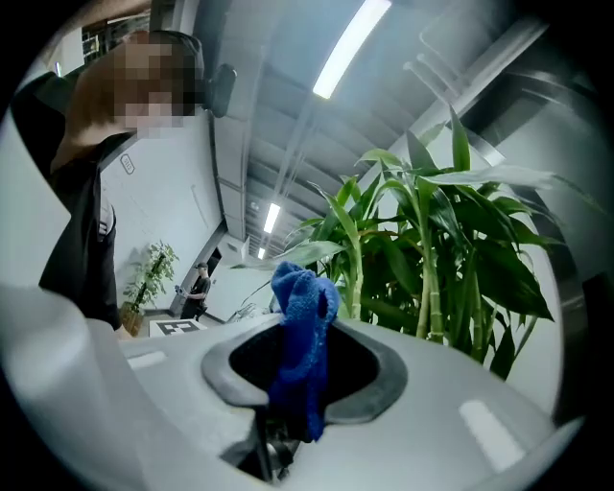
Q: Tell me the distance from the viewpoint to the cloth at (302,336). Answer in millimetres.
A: 79
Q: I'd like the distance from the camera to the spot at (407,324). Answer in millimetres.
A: 219
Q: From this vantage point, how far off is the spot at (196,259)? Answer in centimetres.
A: 349.6
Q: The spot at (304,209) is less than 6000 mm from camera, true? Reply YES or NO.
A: YES
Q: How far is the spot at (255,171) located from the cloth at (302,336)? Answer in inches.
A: 116.4
